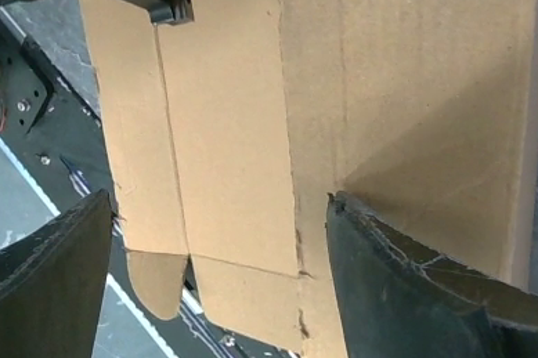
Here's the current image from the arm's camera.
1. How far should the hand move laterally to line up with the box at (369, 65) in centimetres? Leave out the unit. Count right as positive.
4.0
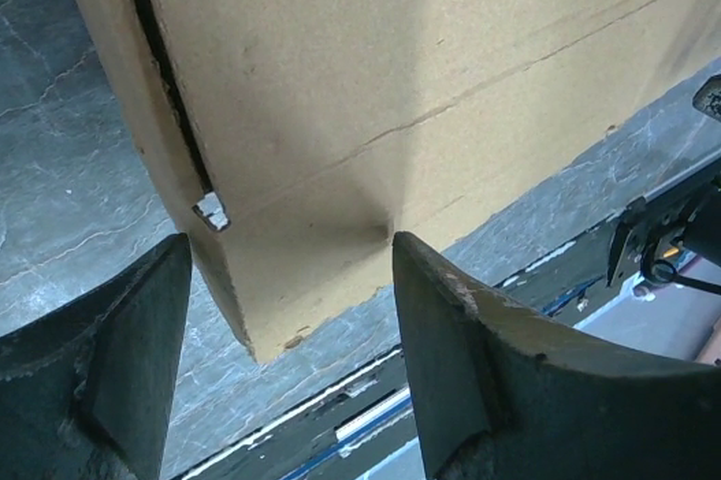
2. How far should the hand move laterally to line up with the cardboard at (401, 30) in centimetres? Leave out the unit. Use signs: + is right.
2.6
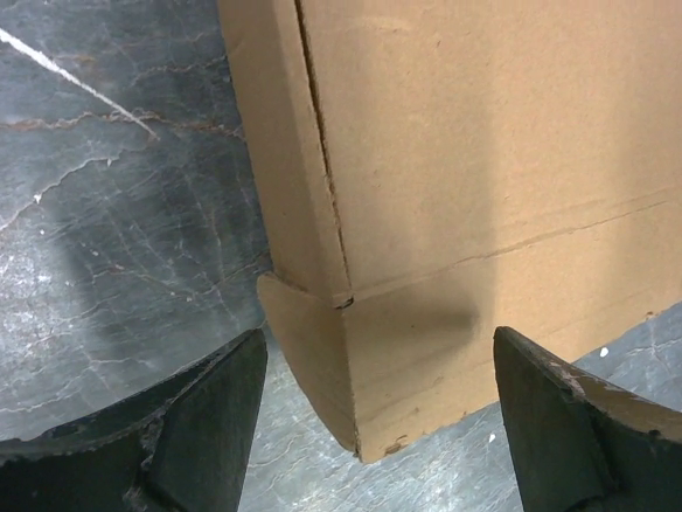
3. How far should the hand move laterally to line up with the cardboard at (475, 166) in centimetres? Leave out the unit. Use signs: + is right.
3.0
